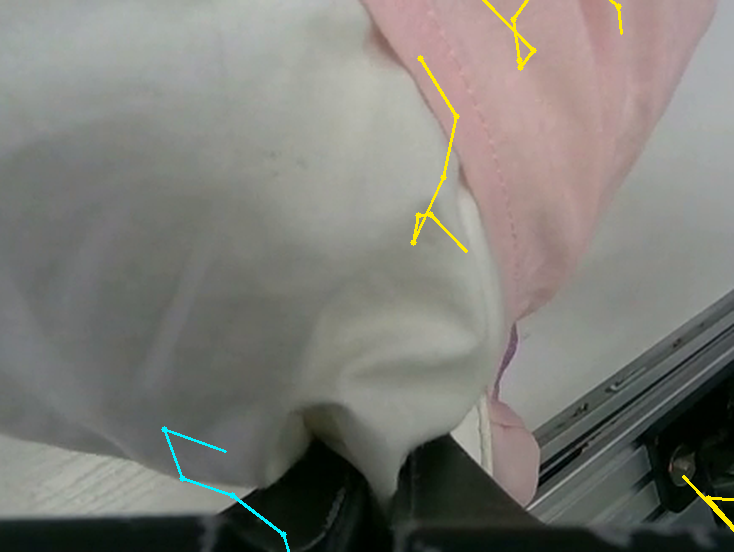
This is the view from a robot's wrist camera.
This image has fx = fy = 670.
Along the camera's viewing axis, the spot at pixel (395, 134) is 98 mm out.
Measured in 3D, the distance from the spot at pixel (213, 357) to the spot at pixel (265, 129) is 36 mm.
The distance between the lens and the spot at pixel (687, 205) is 448 mm.
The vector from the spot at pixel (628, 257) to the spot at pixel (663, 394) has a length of 102 mm.
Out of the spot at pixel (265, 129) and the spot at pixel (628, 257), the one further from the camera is the spot at pixel (628, 257).
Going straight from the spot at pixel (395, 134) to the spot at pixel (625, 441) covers 390 mm.
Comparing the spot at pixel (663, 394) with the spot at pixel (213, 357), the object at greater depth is the spot at pixel (663, 394).
